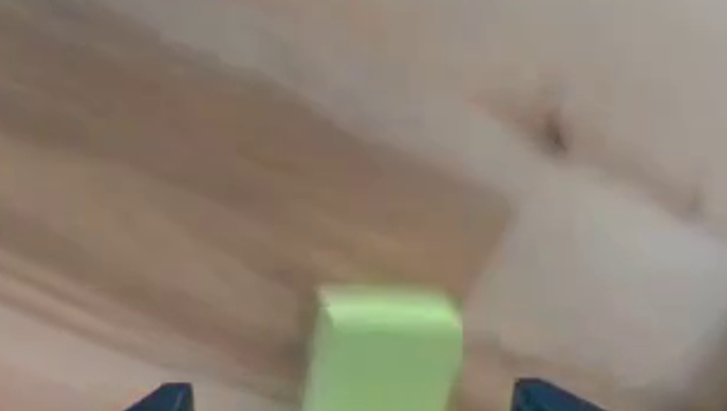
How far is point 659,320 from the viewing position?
0.192m

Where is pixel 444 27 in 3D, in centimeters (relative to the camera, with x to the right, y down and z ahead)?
(1.5, -3.4, 15.5)

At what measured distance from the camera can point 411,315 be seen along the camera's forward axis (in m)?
0.161

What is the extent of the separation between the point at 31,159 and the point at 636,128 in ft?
0.411

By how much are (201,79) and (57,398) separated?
76mm

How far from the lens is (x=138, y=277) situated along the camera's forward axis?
0.154 meters

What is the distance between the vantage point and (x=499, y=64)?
0.160 metres

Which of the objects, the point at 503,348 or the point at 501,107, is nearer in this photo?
the point at 501,107

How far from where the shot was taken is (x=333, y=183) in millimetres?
159

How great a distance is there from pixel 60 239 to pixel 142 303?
0.071ft

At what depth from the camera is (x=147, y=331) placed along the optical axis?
0.159 meters

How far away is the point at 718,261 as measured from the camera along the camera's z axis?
190mm

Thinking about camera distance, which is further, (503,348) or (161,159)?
(503,348)

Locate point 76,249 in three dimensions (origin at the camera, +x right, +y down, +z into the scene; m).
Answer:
(-0.058, 0.009, 0.149)

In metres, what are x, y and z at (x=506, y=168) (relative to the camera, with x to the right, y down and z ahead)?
(0.030, -0.007, 0.168)

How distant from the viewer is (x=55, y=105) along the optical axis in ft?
0.459

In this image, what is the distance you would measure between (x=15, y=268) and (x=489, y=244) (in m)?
0.101

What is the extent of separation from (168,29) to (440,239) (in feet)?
0.234

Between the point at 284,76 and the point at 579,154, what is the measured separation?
0.067m

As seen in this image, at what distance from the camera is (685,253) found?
0.187 meters
